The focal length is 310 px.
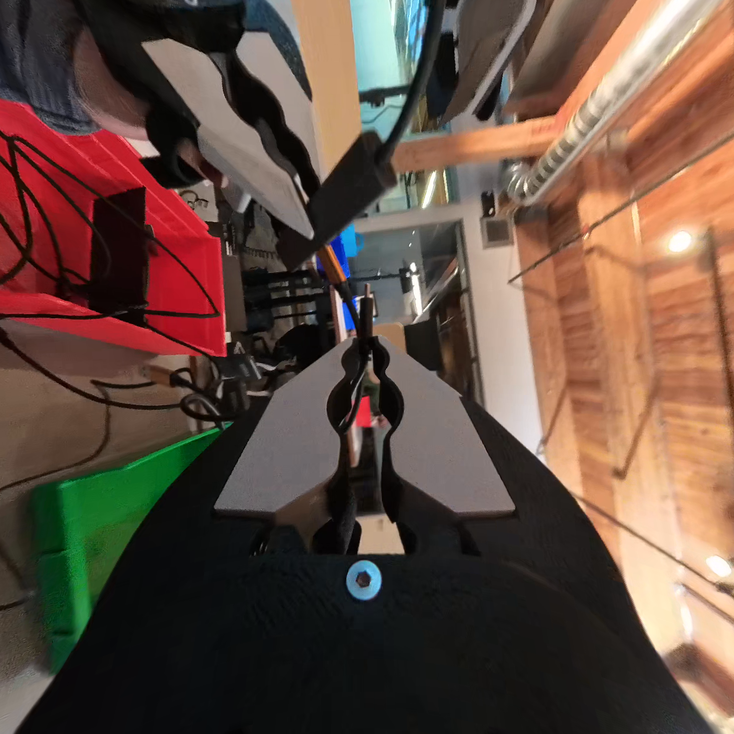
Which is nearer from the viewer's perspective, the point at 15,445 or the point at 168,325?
the point at 15,445

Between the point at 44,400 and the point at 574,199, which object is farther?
the point at 574,199

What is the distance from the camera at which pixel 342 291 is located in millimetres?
177

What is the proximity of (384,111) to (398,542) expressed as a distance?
5.660 meters

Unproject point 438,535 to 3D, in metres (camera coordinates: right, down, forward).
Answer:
(0.014, 0.033, 0.060)

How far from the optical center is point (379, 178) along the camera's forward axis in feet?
0.383

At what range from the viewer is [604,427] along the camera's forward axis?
10.939 ft

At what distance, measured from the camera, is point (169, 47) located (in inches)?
5.41

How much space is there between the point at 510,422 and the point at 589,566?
14.458 feet

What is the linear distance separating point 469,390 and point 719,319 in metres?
2.378

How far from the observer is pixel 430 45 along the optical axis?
0.094 metres

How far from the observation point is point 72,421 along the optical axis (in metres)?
0.349

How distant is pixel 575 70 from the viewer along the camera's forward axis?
7.586 feet

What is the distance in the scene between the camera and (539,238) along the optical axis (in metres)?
3.893

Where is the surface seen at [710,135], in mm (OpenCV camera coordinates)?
(2279, -1540, 2045)

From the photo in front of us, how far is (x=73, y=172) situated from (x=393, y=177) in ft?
1.490

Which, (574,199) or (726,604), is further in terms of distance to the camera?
(574,199)
